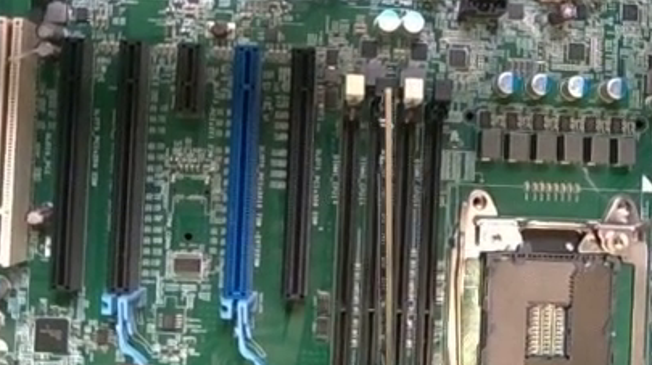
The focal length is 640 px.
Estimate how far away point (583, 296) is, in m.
0.24
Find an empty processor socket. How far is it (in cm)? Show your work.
Position in the image: (546, 311)
Edge pixels: (482, 330), (610, 333)
Span in pixels = √((610 - 482)² + (333 - 330)²) = 128 px
Actual span ≈ 4.9 cm
Distance from the camera = focal length × actual span / span in pixels = 640 × 4.9 / 128 = 24.5 cm
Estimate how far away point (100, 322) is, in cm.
23.1
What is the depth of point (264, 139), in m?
0.24
